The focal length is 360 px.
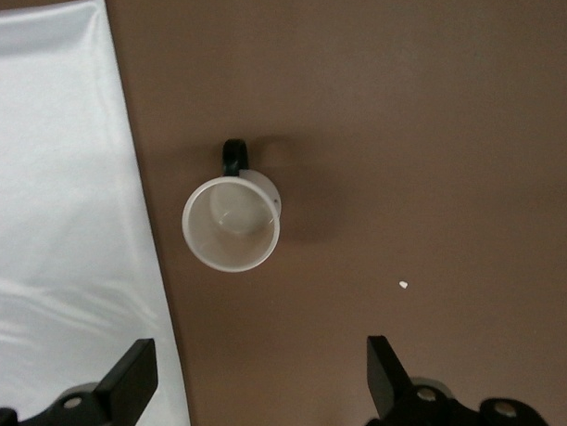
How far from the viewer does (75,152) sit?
42.6cm

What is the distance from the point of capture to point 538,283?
1.397 feet

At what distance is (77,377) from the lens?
517mm

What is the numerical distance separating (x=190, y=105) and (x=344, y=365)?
38.1 cm

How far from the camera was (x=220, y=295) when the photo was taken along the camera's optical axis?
1.525 feet

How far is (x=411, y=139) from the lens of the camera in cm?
39.3

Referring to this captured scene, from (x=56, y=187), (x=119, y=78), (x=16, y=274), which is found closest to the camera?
(x=119, y=78)

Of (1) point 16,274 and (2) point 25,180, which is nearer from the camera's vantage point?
(2) point 25,180

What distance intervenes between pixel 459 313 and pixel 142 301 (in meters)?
0.409

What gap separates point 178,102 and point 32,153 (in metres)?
0.193

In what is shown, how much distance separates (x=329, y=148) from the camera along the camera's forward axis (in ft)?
1.322

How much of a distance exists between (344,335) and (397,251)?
13.2cm

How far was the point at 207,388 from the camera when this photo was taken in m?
0.506

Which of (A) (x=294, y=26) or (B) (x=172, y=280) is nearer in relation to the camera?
(A) (x=294, y=26)

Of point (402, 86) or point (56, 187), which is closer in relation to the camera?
point (402, 86)

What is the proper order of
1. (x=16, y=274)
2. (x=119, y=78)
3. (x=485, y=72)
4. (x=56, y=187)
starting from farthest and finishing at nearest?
(x=16, y=274)
(x=56, y=187)
(x=119, y=78)
(x=485, y=72)

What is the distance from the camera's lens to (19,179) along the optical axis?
1.446 ft

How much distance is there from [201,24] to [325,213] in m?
0.246

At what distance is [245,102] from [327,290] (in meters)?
0.245

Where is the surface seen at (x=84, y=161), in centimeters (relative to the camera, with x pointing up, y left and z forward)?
(6.2, 23.8, 42.8)

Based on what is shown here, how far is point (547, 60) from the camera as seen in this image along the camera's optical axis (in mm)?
361

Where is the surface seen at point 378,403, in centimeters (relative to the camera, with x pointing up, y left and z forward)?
(-7.1, -3.6, 13.4)

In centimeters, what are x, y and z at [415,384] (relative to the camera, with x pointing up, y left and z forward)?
(-5.5, -4.2, 11.3)
